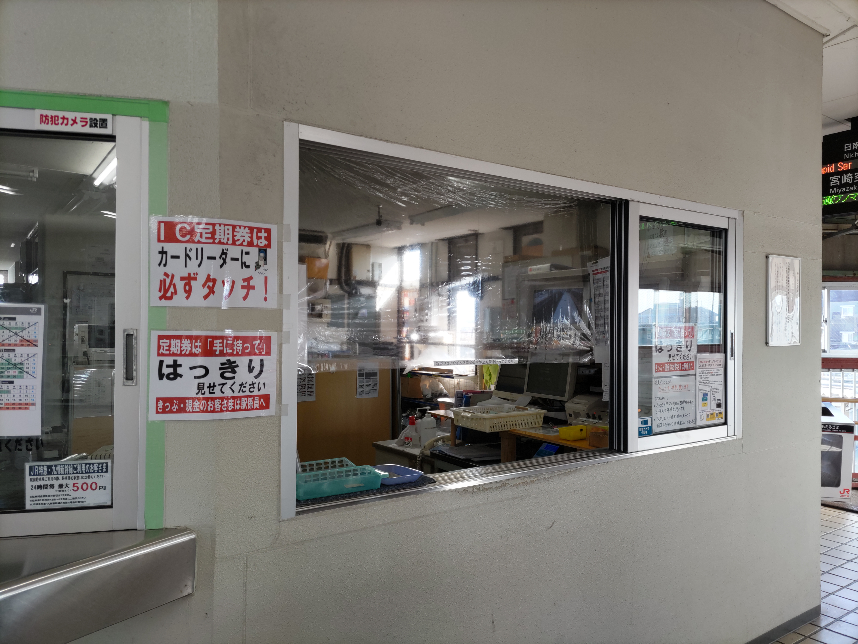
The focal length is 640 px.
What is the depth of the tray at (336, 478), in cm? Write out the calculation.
Opposite edges: (295, 487), (387, 473)
True span ≈ 27.2 cm
Span in pixels = √((387 - 295)² + (487 - 473)²) = 93 px
Distance from the camera = focal length · true span / span in pixels = 640 · 27.2 / 93 = 187.2 cm
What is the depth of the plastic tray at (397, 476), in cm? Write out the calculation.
Opposite edges: (378, 470), (421, 471)
True span ≈ 13.2 cm
Span in pixels = √((421 - 378)² + (471 - 470)²) = 43 px
Distance from the camera = focal length · true span / span in pixels = 640 · 13.2 / 43 = 196.5 cm
